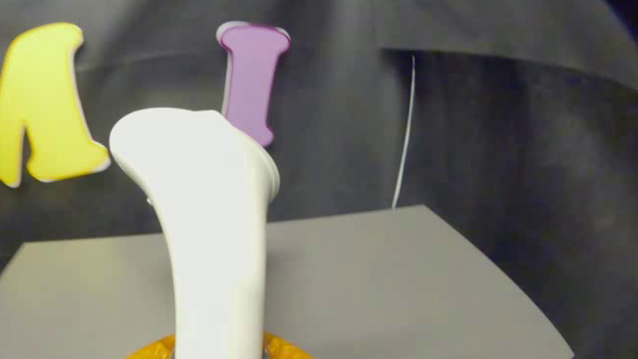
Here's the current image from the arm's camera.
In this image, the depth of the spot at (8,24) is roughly 10 inches.
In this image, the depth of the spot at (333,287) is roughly 10 inches.
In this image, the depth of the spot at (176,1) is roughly 16 inches.
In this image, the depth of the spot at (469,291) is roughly 10 inches.
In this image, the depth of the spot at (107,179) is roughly 19 inches.
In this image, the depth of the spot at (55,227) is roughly 18 inches.
